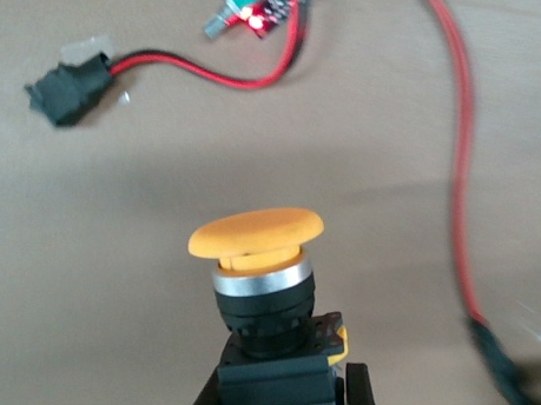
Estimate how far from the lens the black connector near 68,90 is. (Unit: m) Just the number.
0.194
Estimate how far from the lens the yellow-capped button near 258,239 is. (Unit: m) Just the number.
0.129
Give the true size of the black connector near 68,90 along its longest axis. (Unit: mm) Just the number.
35
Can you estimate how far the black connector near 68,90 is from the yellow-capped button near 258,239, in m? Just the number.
0.127
